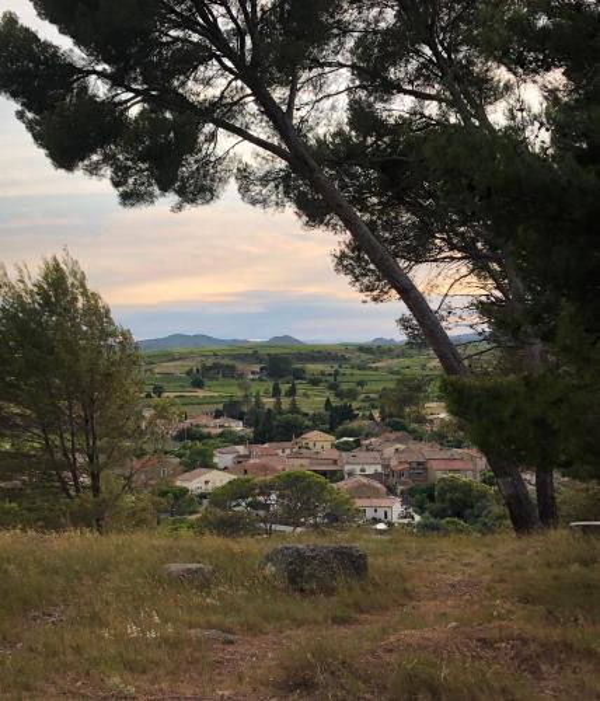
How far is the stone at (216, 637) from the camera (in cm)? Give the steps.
Endpoints: (189, 630), (236, 641)
True size ≈ 35.5 cm
Size in the image = √((236 − 189)² + (641 − 630)²) = 48 px
Focal length ≈ 700 px
Depth = focal length × true size / size in the image = 700 × 35.5 / 48 = 517.7 cm
